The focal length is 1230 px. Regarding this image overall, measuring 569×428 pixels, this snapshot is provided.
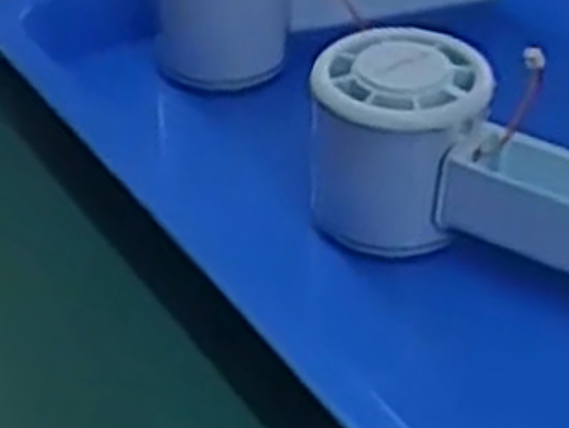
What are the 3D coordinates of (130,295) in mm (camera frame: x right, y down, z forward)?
(-52, 27, 410)

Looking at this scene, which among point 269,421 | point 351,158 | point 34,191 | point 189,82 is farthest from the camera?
point 189,82

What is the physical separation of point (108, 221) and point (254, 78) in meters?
0.10

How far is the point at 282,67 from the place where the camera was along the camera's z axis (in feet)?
1.62

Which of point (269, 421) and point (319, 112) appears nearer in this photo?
point (269, 421)

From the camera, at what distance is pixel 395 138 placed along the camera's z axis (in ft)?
1.25

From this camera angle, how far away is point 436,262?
414 millimetres

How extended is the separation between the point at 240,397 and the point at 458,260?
9.2cm

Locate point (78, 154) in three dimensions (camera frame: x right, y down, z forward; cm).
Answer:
(-7.1, -2.0, 42.2)

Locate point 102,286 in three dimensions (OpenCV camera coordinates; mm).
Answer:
(-62, 25, 419)

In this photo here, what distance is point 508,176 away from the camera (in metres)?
0.38

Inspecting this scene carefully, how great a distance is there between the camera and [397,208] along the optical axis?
39.9cm

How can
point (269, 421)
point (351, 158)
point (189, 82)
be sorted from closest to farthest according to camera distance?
point (269, 421)
point (351, 158)
point (189, 82)

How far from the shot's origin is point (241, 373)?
0.36m

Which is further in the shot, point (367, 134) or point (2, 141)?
point (2, 141)

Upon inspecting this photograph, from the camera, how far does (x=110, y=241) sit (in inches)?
16.34

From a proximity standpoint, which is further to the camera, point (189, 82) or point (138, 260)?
point (189, 82)

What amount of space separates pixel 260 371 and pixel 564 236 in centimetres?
10.6

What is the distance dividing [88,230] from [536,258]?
152mm

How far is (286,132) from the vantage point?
0.46 metres

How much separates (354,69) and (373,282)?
7.9cm

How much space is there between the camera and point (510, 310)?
0.42m

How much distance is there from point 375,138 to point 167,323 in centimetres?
8.9
